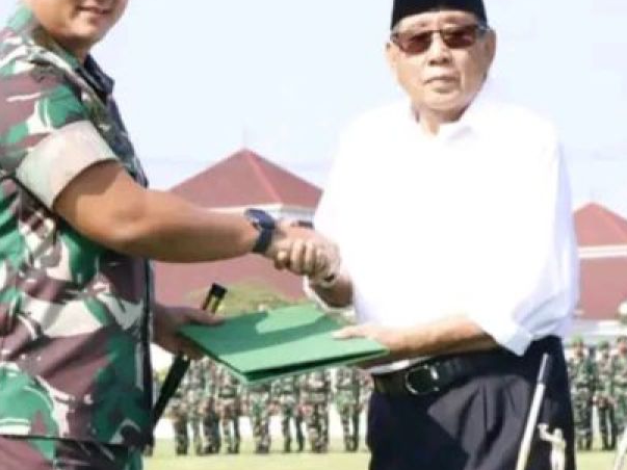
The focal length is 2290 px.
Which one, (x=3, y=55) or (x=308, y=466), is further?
(x=308, y=466)

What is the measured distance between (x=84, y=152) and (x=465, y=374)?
1.11 metres

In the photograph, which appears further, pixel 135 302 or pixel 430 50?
pixel 430 50

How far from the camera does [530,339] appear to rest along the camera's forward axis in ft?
14.8

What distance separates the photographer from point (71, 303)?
3.85 m

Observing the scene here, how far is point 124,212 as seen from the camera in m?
3.80

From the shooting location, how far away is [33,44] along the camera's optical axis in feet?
12.9

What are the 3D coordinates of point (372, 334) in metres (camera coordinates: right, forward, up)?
(0.11, 4.26, -0.18)

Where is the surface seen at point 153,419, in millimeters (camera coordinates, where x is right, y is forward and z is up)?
(-280, 4006, -323)

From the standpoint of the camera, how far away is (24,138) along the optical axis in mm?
3824

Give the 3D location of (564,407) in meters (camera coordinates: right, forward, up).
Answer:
(0.50, 4.63, -0.34)

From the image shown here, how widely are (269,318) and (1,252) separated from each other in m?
0.55

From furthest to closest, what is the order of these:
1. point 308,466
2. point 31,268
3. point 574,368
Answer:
point 574,368
point 308,466
point 31,268

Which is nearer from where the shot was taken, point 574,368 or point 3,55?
point 3,55

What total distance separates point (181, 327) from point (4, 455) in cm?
47

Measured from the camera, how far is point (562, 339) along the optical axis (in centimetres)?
465

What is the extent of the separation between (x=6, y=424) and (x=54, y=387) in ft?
0.33

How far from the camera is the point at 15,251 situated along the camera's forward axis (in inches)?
152

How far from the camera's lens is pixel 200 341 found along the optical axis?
4.08 meters

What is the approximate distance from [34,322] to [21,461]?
0.76 feet

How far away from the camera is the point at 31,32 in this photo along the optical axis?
3.97 metres

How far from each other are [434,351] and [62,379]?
2.99 feet

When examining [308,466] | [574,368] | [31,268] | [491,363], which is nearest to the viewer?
[31,268]
